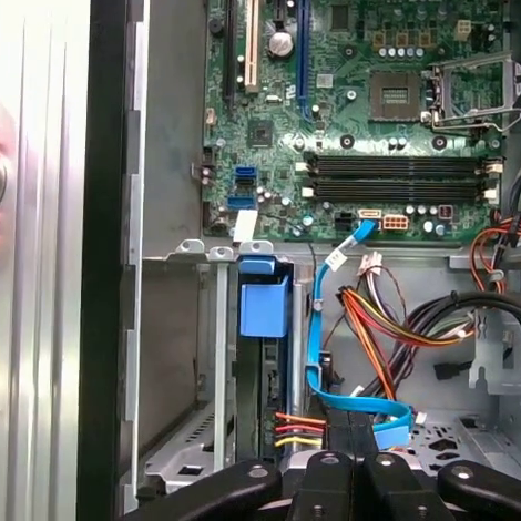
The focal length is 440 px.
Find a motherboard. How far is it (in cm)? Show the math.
Pixel: (356, 100)
Opposite edges: (205, 112), (503, 116)
Apparent size = √((503 - 205)² + (116 - 112)²) = 298 px
Real size ≈ 23.9 cm
Depth = focal length × real size / apparent size = 440 × 23.9 / 298 = 35.3 cm
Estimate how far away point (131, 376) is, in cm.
21.3
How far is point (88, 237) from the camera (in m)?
0.21
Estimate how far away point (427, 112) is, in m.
0.35
